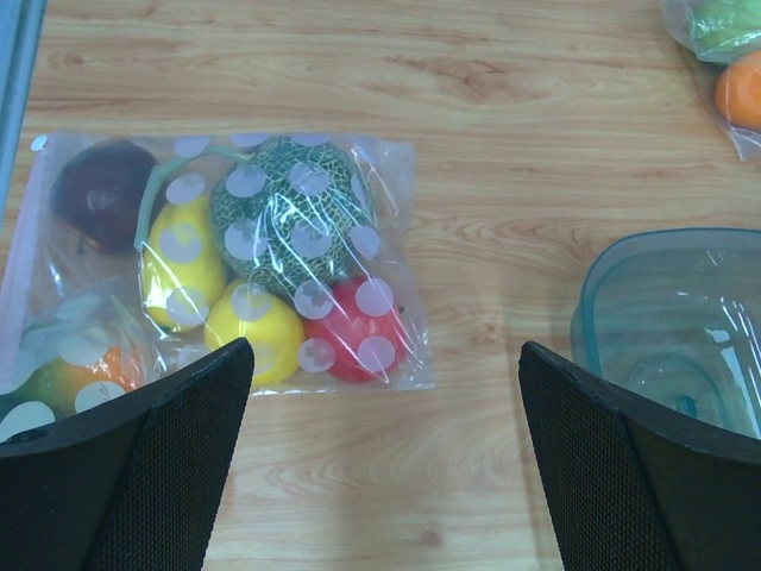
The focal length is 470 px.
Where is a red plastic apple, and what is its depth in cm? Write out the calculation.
Position in the image: (360, 338)
Endpoints: (337, 284), (370, 380)
Span in pixels = √((370 - 337)² + (380 - 284)²) = 102 px
Physical span ≈ 7.3 cm
Depth = focal length · physical span / span in pixels = 470 · 7.3 / 102 = 33.6 cm
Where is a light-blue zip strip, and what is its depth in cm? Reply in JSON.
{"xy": [21, 56], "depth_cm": 44.3}
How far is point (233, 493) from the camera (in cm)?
34.6
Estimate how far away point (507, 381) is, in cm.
39.9
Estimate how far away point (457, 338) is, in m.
0.41
